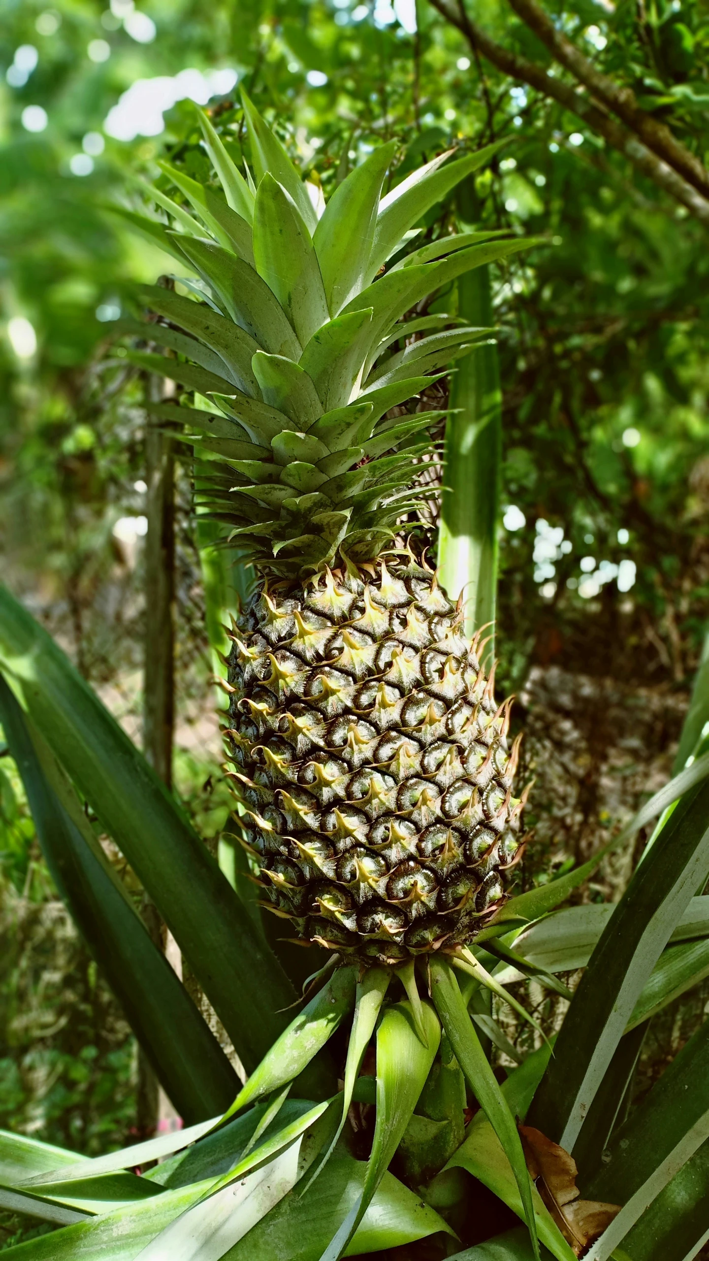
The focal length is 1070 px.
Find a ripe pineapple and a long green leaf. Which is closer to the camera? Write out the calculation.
Ripe pineapple: at (333, 551), depth ~ 44.0 cm
Long green leaf: at (472, 468), depth ~ 54.5 cm
Depths: 44.0 < 54.5
Closer to the camera: ripe pineapple
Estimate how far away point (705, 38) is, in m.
0.683
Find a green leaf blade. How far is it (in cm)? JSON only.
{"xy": [288, 259], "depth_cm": 41.4}
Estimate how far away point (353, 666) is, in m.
0.421
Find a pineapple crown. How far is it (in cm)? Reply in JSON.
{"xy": [306, 347], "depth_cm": 41.8}
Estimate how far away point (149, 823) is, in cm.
48.7
